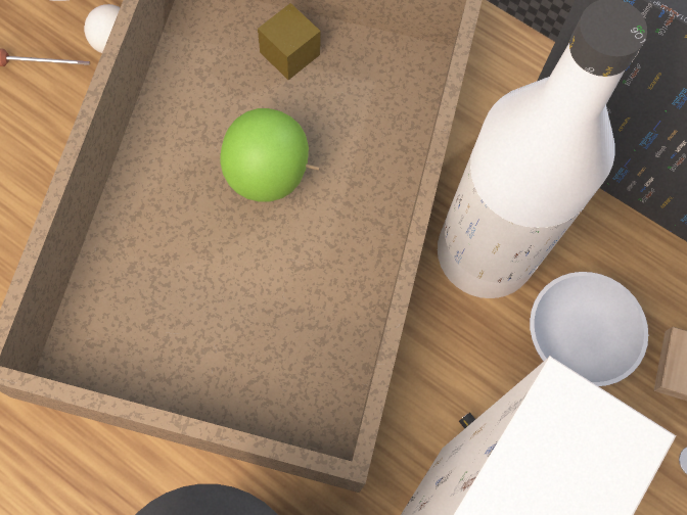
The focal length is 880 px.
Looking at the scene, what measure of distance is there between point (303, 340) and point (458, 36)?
25.3 centimetres

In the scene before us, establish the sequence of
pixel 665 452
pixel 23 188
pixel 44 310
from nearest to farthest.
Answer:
1. pixel 665 452
2. pixel 44 310
3. pixel 23 188

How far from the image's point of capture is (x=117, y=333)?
64.7 cm

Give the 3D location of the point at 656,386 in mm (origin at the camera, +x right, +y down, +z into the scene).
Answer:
(227, 94, 645)

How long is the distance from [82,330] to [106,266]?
0.171 ft

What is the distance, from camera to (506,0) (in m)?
1.302

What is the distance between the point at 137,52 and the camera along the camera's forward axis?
68.3 cm

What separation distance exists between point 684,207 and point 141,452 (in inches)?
16.98

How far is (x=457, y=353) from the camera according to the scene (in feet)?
2.146

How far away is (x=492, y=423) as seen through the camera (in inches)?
15.72

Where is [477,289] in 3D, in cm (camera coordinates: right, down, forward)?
(9.9, 2.4, 65.4)

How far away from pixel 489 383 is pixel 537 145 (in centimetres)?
23.5

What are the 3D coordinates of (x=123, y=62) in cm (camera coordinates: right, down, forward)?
(-16.5, -14.6, 65.7)

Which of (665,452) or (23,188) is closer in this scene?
(665,452)

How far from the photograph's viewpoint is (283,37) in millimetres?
693

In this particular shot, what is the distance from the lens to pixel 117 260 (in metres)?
0.665

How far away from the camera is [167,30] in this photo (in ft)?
2.402

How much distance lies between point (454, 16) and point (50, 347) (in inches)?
15.76

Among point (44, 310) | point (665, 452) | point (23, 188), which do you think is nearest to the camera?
point (665, 452)

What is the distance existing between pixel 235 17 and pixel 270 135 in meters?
0.164

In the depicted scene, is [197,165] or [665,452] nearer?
[665,452]

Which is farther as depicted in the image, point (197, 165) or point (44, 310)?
point (197, 165)

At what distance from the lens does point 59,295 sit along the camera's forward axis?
647mm
